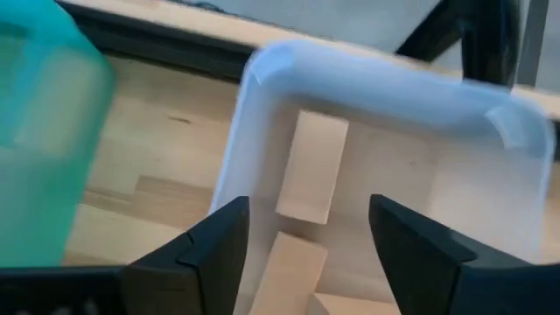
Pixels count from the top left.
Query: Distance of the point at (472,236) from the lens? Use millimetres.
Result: 176
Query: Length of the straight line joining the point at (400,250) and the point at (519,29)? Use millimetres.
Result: 143
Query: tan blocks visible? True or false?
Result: True
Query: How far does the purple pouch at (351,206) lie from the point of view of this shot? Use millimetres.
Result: Not in view
